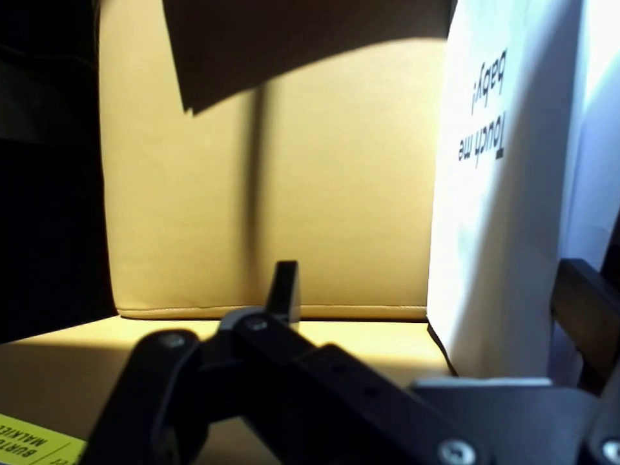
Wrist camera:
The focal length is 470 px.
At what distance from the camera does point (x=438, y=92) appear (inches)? I'd estimate 14.5 inches.
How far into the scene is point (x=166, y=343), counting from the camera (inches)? Close to 4.2 inches.
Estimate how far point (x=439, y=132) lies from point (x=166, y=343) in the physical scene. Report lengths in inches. Estimated: 12.4 inches.
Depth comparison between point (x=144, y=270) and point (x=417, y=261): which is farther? Point (x=144, y=270).
